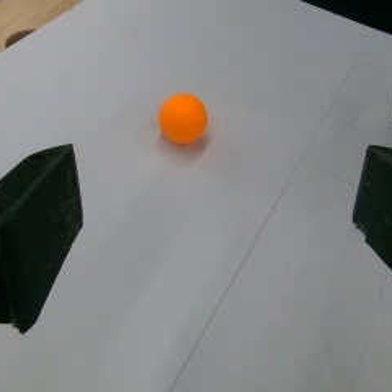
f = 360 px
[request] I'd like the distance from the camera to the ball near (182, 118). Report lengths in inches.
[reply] 11 inches
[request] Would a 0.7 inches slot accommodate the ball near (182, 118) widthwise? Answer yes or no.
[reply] no
